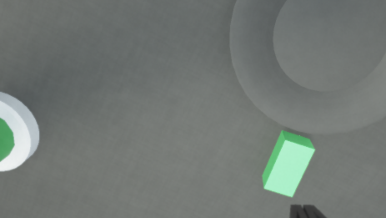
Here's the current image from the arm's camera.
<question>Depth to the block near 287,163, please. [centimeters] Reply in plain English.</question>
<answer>The depth is 33.4 centimeters.</answer>
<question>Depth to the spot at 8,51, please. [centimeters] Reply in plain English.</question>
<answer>The depth is 35.3 centimeters.</answer>
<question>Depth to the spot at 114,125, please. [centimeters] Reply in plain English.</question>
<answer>The depth is 37.0 centimeters.</answer>
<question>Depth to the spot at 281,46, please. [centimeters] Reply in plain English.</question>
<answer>The depth is 31.2 centimeters.</answer>
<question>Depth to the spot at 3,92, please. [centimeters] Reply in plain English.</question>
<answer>The depth is 37.1 centimeters.</answer>
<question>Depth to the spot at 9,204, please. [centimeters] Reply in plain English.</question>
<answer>The depth is 42.6 centimeters.</answer>
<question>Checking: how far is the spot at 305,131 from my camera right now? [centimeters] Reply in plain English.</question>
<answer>Maybe 32.6 centimeters.</answer>
